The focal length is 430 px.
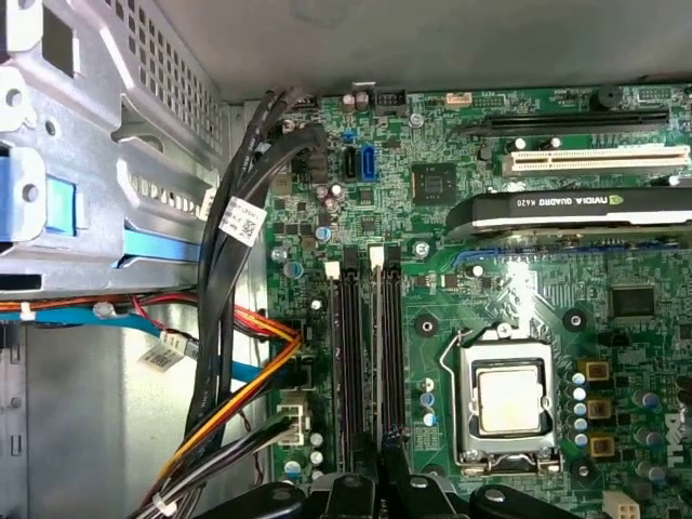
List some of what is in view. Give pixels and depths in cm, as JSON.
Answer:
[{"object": "motherboard", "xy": [431, 287], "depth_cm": 21.6}]

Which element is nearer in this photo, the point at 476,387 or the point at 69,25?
the point at 69,25

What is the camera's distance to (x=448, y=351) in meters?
0.215

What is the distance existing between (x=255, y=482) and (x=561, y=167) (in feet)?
0.733

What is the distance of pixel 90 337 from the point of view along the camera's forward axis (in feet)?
0.768

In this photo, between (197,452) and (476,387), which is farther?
(476,387)

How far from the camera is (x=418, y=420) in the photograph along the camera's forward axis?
0.214 meters

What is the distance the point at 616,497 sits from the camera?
0.207m

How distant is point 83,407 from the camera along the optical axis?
0.234m

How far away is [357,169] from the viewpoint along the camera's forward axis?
0.215m

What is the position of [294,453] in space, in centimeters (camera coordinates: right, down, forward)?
(-2.4, 9.2, 20.9)

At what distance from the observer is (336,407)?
0.206 m

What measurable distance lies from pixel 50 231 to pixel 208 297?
0.070 meters

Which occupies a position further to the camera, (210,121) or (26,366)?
(26,366)

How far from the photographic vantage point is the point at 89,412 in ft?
0.767

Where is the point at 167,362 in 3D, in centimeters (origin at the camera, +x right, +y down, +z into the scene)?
(-7.3, 4.0, 17.5)

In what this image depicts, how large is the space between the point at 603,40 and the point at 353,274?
0.487 feet
